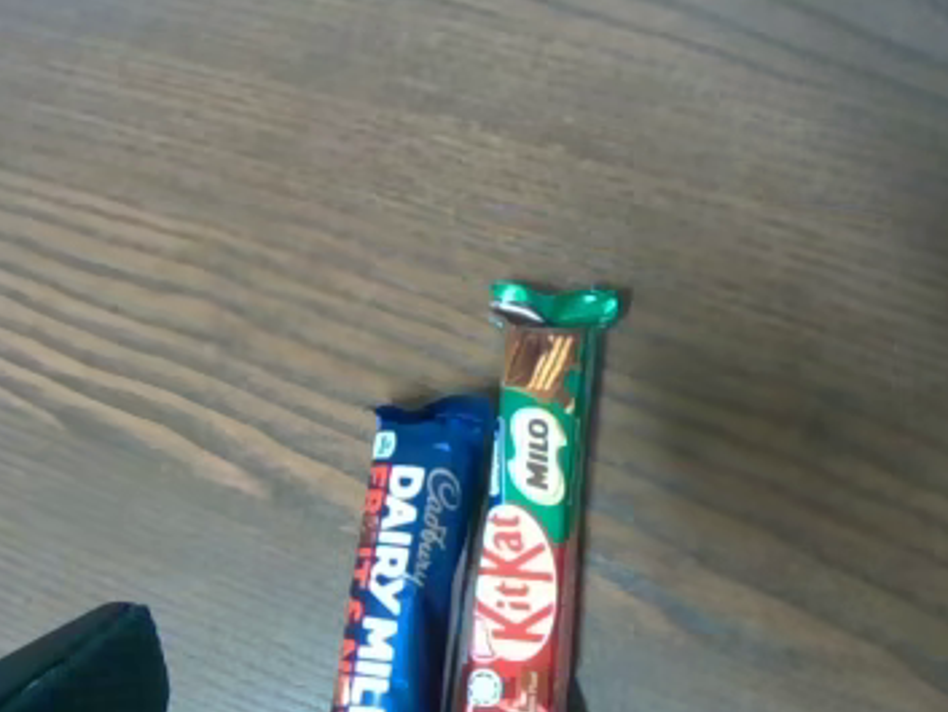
Q1. how far is the blue-wrapped chocolate bar seen at column 431, row 439 in front of gripper along the direction its pointing
Measure in cm. Roughly is fine.
A1. 14 cm.

Q2. Should the end effector go left or right so it's aligned with the blue-wrapped chocolate bar seen at column 431, row 439?
A2. Left.

